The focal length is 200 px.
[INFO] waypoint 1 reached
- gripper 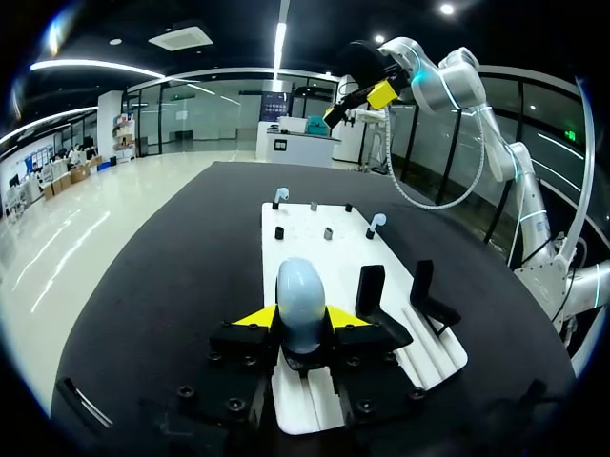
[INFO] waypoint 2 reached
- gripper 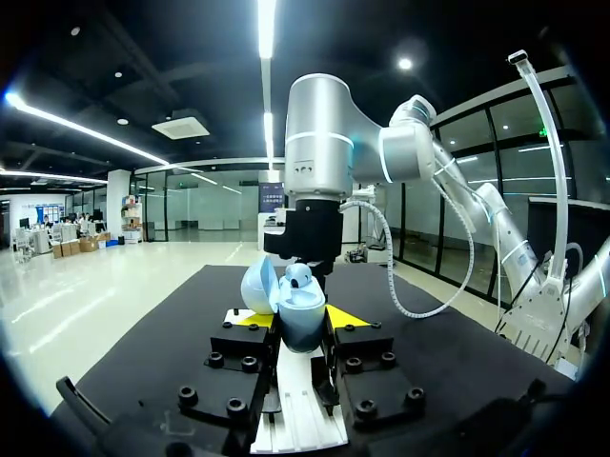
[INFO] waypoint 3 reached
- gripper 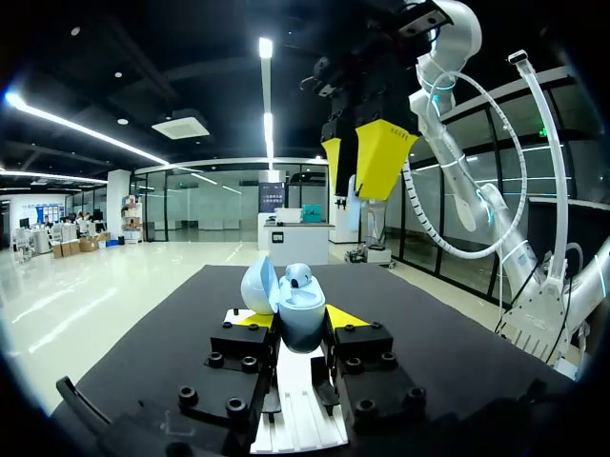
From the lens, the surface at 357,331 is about 78 mm away.
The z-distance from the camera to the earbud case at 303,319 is 93 mm.
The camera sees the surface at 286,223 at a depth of 2906 mm.
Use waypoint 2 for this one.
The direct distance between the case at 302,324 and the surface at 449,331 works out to 337 mm.
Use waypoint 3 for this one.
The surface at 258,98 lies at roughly 2566 mm from the camera.
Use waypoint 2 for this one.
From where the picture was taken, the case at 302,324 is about 96 mm away.
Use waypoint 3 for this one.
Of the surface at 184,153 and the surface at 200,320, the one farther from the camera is the surface at 184,153.
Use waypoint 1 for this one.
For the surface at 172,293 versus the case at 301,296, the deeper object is the surface at 172,293.
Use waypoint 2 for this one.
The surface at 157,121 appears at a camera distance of 2363 mm.
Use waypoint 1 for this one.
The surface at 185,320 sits 124 mm from the camera.
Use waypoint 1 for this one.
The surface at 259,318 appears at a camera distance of 90 mm.
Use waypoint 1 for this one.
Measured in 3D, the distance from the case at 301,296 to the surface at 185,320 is 106 mm.
